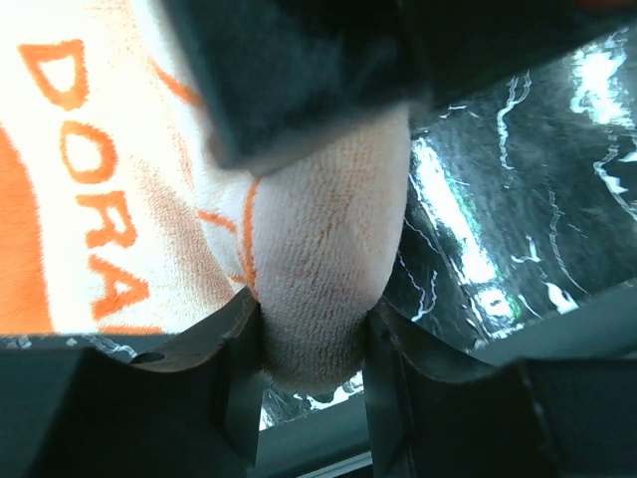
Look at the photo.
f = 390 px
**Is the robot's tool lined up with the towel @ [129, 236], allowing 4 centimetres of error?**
no

